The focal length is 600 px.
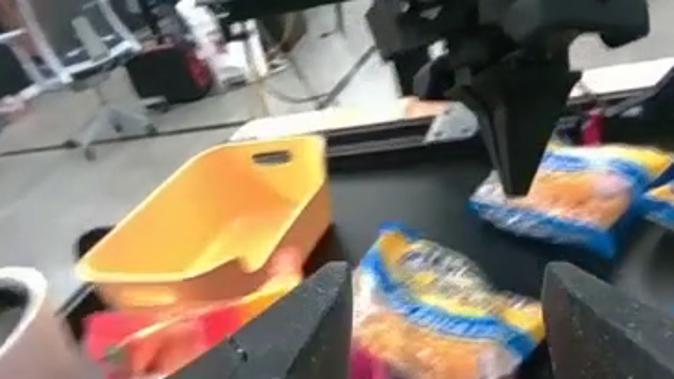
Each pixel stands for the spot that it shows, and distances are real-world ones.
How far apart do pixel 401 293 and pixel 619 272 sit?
0.510ft

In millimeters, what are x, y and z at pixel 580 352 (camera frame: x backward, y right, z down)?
(-86, 36, 24)

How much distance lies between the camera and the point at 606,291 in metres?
0.088

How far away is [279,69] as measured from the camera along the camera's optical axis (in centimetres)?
401.2

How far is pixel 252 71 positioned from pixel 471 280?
3.577 meters

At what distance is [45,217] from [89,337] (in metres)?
3.269

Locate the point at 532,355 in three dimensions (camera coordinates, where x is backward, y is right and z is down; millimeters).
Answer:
(-358, 120, 102)

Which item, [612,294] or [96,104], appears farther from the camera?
[96,104]

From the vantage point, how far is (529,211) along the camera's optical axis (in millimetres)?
443

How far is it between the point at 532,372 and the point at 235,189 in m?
0.361

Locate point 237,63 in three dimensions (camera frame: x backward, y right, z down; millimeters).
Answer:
(-3996, -642, -825)

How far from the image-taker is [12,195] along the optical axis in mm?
3702

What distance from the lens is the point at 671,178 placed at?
1.442ft

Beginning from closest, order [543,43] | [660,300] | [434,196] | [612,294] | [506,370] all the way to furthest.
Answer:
[612,294] → [543,43] → [506,370] → [660,300] → [434,196]

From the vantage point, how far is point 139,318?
30.9 cm

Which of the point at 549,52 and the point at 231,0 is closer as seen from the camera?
the point at 549,52

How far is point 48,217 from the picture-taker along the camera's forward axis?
325.8 centimetres

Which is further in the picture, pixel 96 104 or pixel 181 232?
pixel 96 104

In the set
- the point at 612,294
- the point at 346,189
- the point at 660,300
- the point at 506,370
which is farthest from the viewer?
the point at 346,189

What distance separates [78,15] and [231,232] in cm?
358.7

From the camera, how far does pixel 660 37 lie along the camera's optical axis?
277.1 centimetres

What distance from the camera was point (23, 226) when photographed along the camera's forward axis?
3.236m

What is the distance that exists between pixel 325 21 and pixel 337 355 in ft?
15.891
